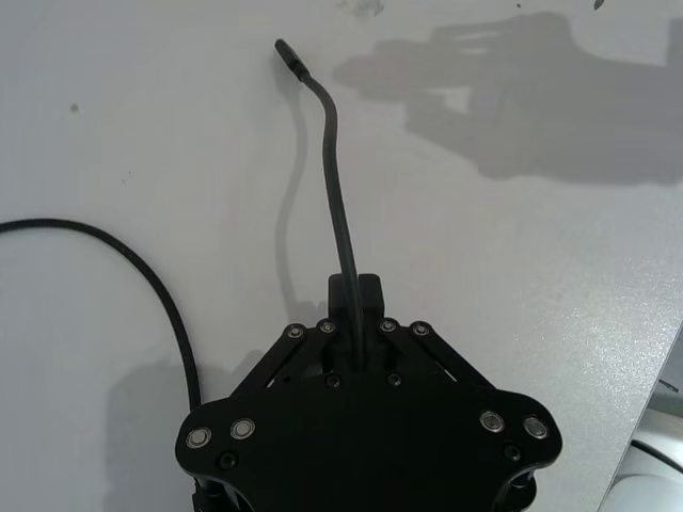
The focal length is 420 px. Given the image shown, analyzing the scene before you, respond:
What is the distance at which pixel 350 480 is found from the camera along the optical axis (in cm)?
8.9

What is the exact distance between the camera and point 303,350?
5.45 inches

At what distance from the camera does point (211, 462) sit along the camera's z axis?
0.303ft

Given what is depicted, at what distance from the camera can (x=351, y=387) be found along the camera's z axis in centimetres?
11.1

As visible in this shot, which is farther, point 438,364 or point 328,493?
point 438,364

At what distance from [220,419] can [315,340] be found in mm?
46

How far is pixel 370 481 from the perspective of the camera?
8.8 centimetres

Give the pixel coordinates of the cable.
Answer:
(334,170)

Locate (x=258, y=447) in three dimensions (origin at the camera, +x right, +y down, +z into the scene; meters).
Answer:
(-0.019, 0.043, 0.095)

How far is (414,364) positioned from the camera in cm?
13.1

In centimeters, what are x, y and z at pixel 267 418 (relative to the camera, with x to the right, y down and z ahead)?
(-1.8, 3.9, 10.2)

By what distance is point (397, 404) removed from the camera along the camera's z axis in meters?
0.106

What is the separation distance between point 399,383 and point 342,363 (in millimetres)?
32

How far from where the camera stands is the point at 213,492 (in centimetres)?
9.6

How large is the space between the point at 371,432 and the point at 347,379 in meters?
0.018

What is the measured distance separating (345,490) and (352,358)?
5.7 cm
